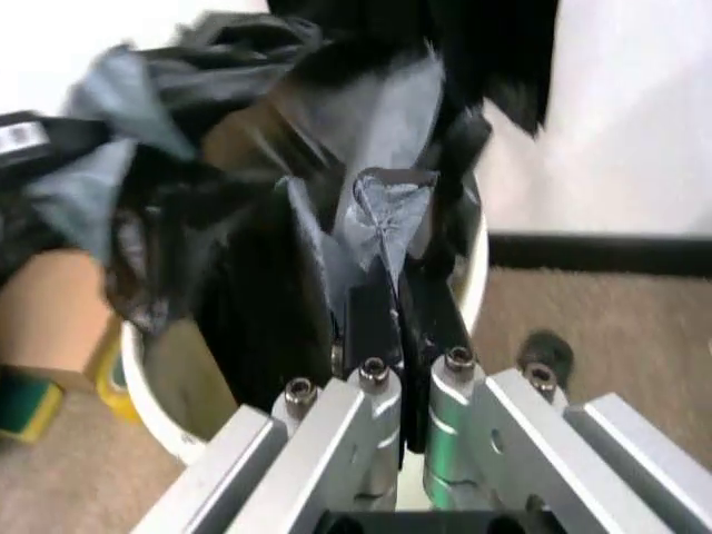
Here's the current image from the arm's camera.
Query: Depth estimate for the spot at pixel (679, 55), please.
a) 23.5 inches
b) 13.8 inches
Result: b
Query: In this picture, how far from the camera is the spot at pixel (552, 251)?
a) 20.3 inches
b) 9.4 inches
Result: a
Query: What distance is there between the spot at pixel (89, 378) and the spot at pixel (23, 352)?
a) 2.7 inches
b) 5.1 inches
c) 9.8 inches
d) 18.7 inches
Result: b
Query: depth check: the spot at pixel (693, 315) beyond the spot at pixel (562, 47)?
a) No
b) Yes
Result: b
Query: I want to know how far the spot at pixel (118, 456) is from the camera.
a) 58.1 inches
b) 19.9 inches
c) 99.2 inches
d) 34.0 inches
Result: b
